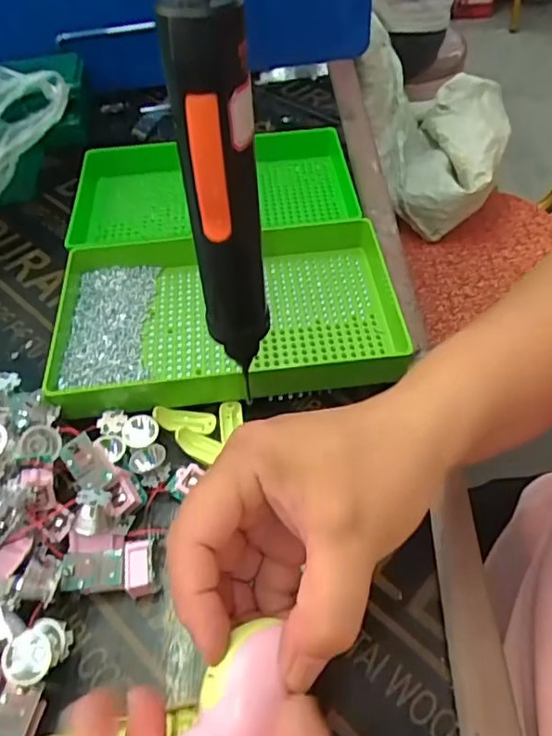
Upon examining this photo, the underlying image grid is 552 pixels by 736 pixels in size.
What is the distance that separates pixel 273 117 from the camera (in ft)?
2.125

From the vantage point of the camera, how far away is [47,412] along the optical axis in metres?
0.371

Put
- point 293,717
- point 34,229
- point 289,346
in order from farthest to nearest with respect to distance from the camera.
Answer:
point 34,229
point 289,346
point 293,717

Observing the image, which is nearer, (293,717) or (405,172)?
(293,717)

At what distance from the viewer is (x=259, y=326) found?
0.315 meters

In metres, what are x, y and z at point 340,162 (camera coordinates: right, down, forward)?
(0.064, -0.201, 0.547)

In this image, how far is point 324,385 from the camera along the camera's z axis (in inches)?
15.41

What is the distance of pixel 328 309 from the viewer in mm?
440

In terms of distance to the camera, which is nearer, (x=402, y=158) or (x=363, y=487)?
(x=363, y=487)

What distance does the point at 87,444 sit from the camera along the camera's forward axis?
1.107 feet

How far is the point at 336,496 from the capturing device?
21.7 cm

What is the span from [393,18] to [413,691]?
122.1 cm

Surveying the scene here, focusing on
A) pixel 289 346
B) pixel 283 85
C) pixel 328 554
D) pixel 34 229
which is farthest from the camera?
pixel 283 85

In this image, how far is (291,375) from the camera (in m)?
0.377

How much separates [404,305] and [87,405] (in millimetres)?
247

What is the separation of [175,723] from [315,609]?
132 mm

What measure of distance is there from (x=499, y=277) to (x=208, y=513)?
0.752 metres

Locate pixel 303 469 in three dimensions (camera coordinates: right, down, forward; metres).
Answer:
(0.011, 0.040, 0.223)

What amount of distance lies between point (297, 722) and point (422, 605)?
0.490 feet

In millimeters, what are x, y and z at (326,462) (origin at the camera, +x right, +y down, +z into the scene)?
(20, 37, 223)

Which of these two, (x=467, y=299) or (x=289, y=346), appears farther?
(x=467, y=299)

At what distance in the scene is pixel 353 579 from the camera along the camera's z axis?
0.687 ft

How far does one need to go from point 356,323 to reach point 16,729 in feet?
1.039
